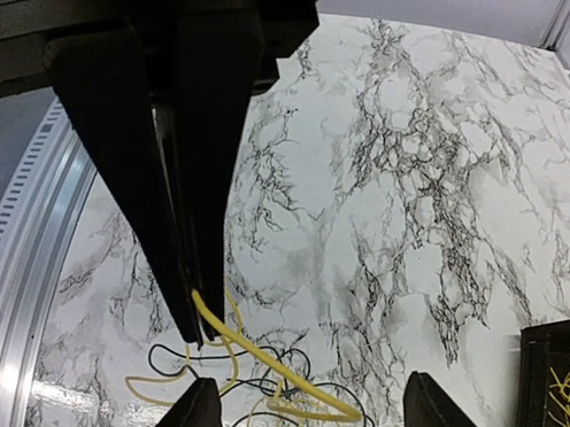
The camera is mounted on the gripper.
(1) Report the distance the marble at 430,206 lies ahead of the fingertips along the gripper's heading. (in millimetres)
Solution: 307 mm.
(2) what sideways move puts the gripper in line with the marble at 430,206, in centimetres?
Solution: Right by 13.0 cm.
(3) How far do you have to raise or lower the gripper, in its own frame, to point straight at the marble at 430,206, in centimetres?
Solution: Down by 10.3 cm.
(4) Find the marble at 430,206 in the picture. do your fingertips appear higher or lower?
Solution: Lower.
